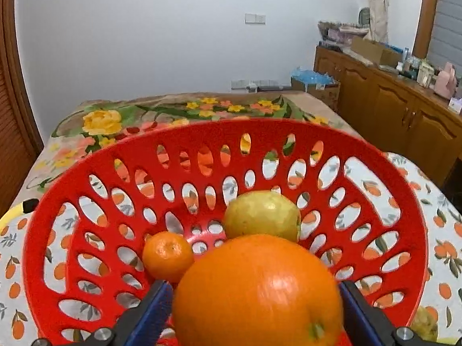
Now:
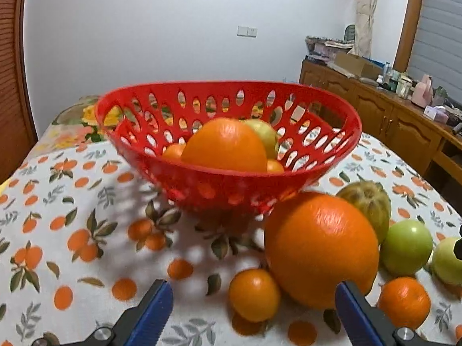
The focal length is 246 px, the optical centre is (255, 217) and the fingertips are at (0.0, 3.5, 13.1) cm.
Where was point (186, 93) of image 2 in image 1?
[168, 146]
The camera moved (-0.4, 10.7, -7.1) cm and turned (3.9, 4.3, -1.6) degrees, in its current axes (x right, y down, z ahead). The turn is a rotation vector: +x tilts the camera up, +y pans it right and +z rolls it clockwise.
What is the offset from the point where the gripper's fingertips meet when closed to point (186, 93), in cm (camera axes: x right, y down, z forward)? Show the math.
Match in image 1: (168, 146)
Lens distortion: too large to triangulate
Depth ~ 28.0 cm
Right of the camera ~ -8.9 cm
Down from the camera ~ -16.0 cm
From the fingertips = (right, down, depth) - fingertips = (-8.9, -16.0, 28.0) - (0.0, 3.5, 13.1) = (-8.9, -19.5, 14.9) cm
If I closed now, would that point be between the fingertips? no
